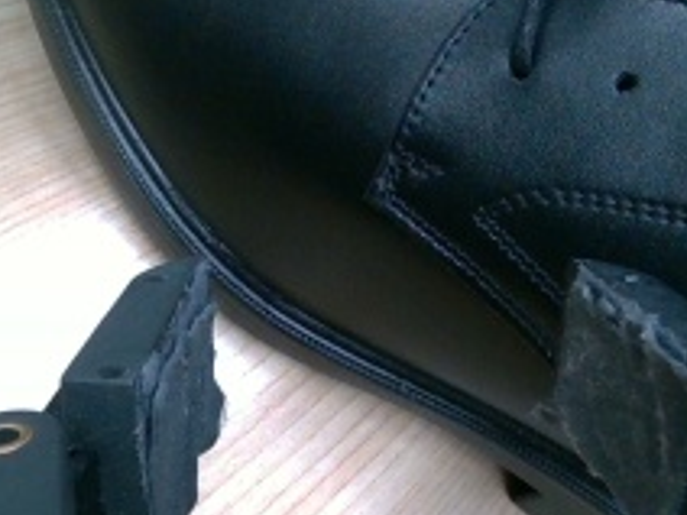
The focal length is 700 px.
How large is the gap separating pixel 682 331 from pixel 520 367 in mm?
40

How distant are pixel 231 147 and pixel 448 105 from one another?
0.048m

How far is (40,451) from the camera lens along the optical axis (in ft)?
0.216

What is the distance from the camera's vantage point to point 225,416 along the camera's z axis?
0.159m

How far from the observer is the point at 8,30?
0.600ft

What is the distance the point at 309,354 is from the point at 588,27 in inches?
3.81

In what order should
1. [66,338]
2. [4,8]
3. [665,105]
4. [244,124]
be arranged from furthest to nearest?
[4,8] > [66,338] > [244,124] > [665,105]

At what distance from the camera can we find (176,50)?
5.36 inches

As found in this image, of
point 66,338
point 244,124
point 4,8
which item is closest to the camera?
point 244,124

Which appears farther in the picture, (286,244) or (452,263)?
(286,244)

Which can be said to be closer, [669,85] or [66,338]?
[669,85]

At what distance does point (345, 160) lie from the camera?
0.117 m

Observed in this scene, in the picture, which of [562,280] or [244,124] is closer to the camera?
[562,280]

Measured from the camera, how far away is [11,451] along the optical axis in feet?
0.216

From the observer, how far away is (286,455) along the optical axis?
16.1 cm

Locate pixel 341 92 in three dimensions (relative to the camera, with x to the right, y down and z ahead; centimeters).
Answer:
(0.0, -2.7, 11.5)

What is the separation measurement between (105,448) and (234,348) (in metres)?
0.096

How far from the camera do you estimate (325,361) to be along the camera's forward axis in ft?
0.534

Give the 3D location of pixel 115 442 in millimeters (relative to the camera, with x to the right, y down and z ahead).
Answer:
(-24, 19, 71)

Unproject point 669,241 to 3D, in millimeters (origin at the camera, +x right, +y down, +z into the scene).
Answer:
(43, -2, 95)

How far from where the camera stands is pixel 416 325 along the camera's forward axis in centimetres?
13.4

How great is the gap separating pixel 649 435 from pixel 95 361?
6.5 cm

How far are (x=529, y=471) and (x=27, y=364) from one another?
4.29 inches
